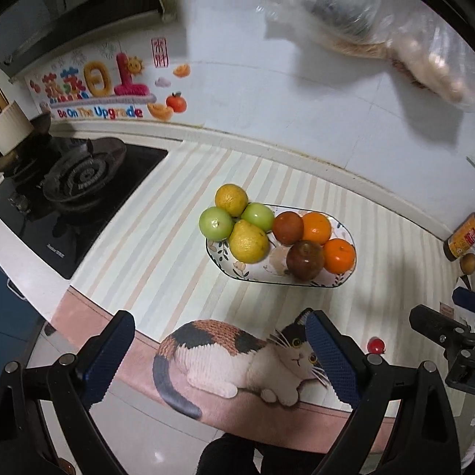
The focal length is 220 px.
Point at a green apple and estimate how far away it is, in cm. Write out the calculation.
Pixel: (216, 223)
Edges: (206, 209), (225, 238)
Size in the image = √((225 - 206)² + (238 - 209)²) = 35 px
Real size ≈ 5.3 cm
Distance = focal length · real size / size in the image = 220 · 5.3 / 35 = 33.3 cm
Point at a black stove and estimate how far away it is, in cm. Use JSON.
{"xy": [62, 197], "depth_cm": 43.6}
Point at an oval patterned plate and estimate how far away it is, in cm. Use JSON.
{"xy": [271, 269], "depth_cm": 36.5}
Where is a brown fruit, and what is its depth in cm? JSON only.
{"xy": [305, 259], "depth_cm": 31.7}
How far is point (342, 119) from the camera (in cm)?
34.7
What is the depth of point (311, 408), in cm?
25.6
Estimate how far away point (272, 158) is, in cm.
50.2
